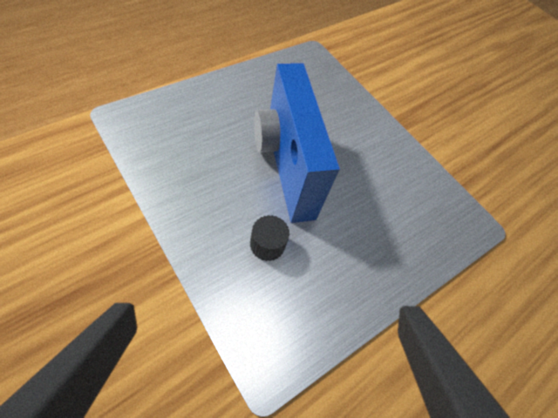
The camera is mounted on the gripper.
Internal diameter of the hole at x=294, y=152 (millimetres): 20
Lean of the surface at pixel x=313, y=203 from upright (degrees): 0
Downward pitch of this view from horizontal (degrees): 59
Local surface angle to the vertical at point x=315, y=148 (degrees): 90
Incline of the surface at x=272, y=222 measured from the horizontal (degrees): 0
